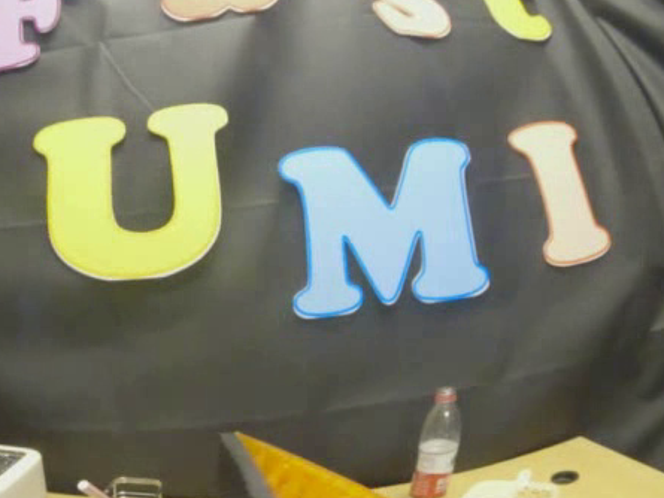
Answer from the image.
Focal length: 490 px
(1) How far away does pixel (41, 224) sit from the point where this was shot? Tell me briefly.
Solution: It's 69.6 centimeters away.
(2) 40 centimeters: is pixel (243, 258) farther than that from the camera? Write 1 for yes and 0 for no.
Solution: 1
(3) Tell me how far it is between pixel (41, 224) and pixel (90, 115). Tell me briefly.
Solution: Estimated: 26.3 centimeters.
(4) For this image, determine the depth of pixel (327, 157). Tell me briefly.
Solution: 86.4 centimeters.
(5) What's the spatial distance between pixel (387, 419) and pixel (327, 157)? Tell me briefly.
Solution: They're about 53.4 centimeters apart.
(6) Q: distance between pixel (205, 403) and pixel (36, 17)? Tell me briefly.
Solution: Estimated: 102.2 centimeters.
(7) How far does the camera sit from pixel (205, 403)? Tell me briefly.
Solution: Looks like 75.0 centimeters.
